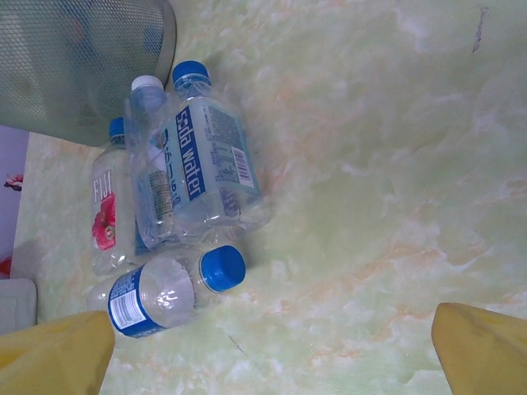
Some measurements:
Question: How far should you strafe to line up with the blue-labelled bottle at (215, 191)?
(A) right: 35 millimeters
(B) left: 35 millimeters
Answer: B

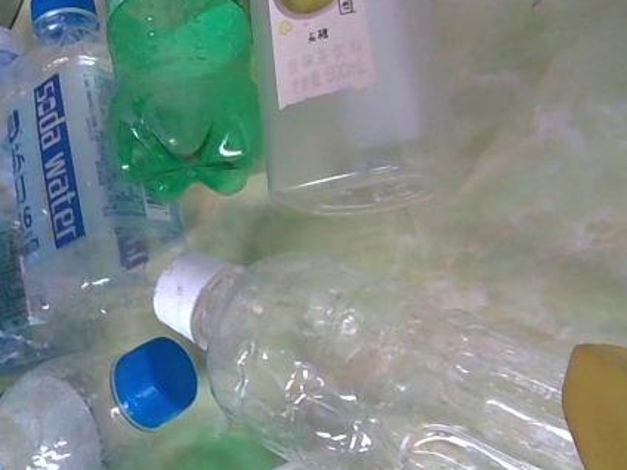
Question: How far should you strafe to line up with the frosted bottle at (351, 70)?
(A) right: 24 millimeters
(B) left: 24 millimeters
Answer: A

